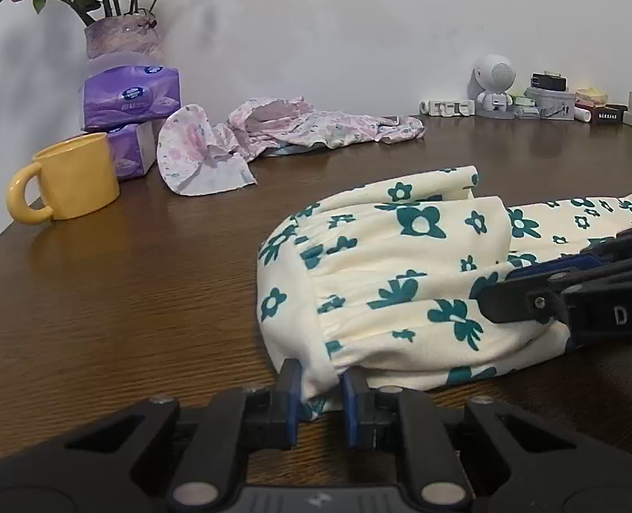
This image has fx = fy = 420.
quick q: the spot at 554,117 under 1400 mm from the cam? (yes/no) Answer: Yes.
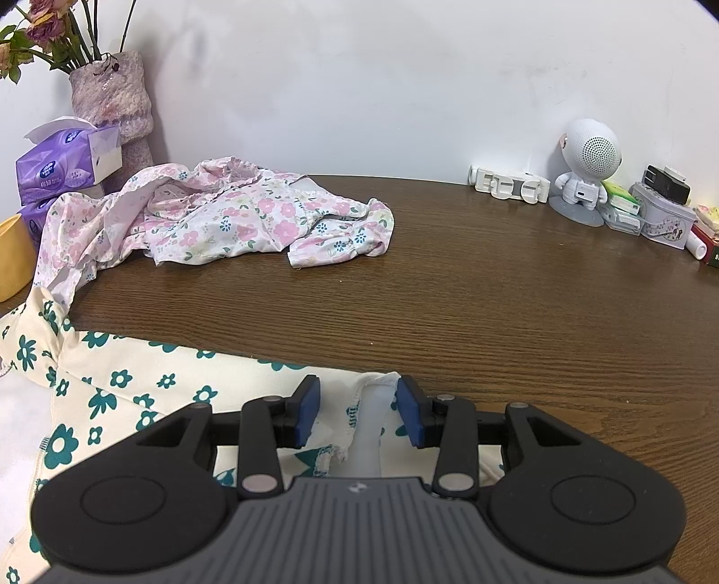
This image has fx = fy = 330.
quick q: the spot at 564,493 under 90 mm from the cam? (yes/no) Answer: Yes.
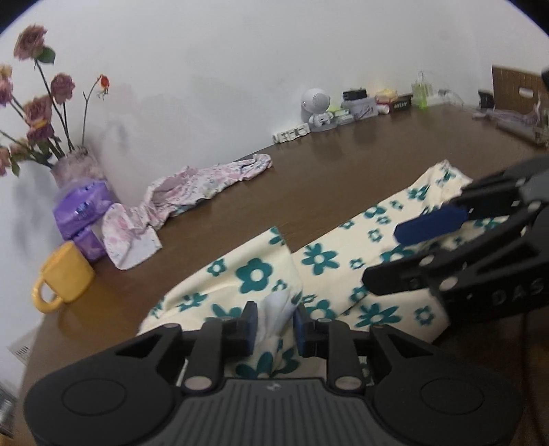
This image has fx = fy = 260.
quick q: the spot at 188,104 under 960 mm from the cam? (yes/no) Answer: Yes.
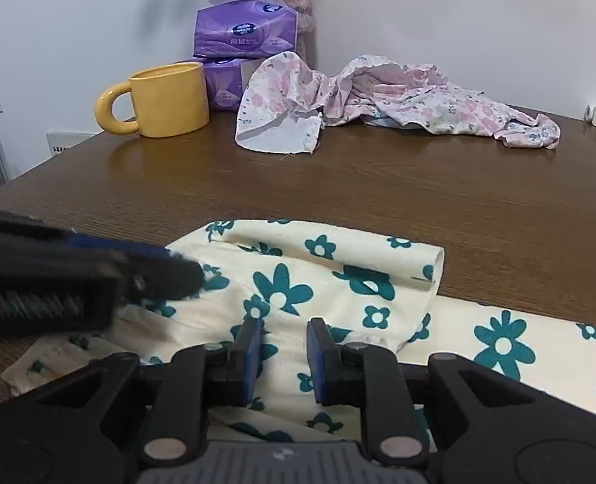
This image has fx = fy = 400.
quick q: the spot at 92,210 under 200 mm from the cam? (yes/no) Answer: No.
